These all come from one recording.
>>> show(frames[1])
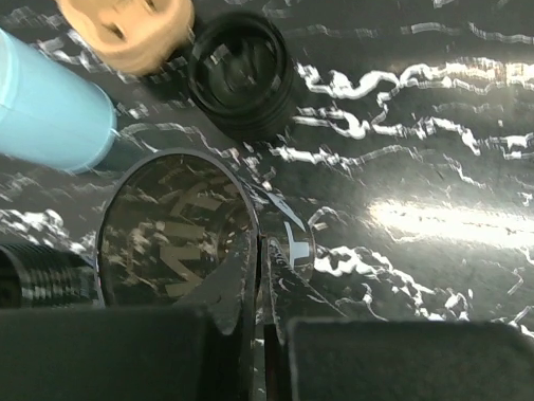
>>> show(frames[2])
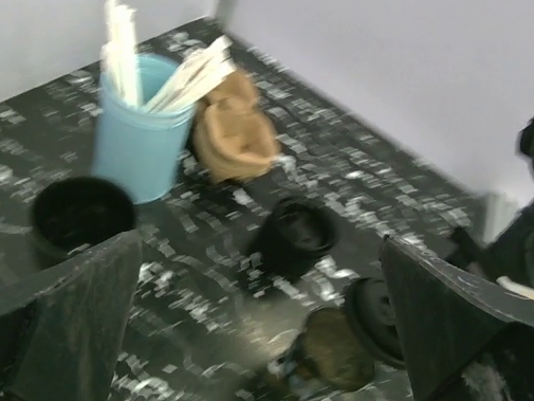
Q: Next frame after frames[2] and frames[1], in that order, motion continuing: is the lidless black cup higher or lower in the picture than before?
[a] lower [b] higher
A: [b] higher
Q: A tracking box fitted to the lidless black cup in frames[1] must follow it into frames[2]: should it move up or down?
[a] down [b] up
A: [a] down
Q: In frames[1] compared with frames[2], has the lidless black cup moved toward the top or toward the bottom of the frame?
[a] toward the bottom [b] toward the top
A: [b] toward the top
